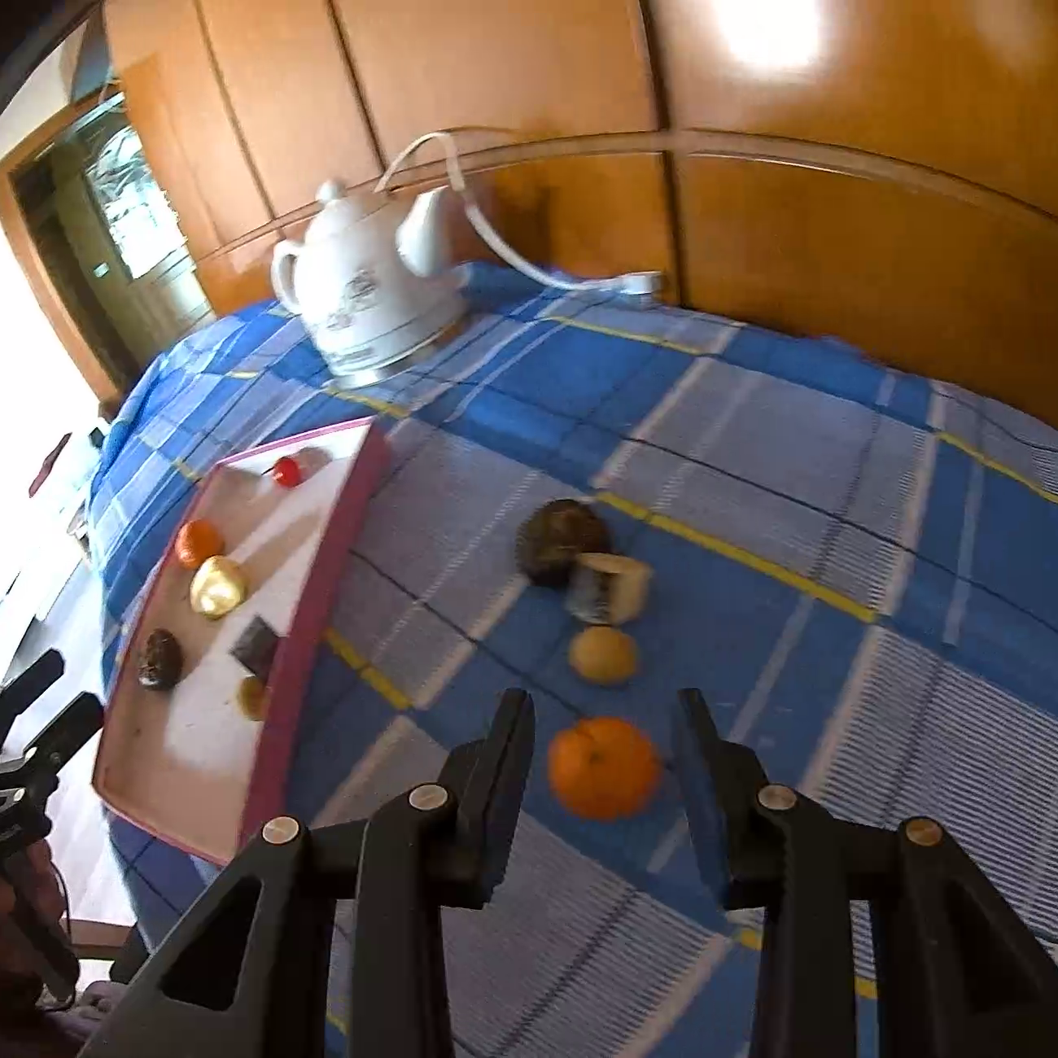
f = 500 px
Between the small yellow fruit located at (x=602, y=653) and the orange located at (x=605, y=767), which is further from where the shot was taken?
the small yellow fruit
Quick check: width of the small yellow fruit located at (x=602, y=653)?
30 millimeters
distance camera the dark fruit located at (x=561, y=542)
242 millimeters
